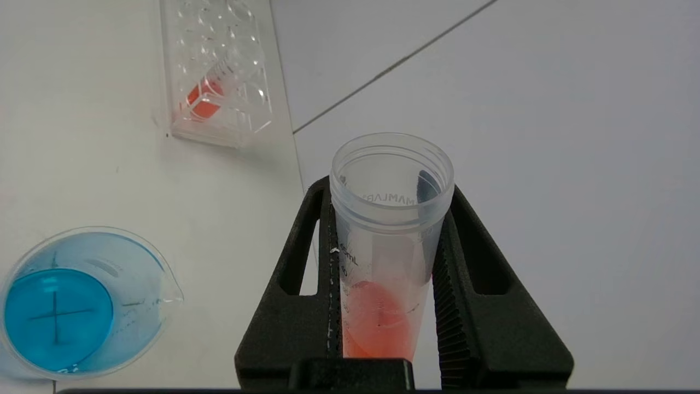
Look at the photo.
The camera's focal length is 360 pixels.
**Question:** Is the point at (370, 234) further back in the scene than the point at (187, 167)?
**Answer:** No.

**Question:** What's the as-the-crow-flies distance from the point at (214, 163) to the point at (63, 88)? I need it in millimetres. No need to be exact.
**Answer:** Approx. 143 millimeters.

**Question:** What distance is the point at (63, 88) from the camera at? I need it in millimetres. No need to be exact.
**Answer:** Approx. 304 millimeters.

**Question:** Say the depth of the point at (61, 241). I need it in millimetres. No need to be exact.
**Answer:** Approx. 268 millimeters.

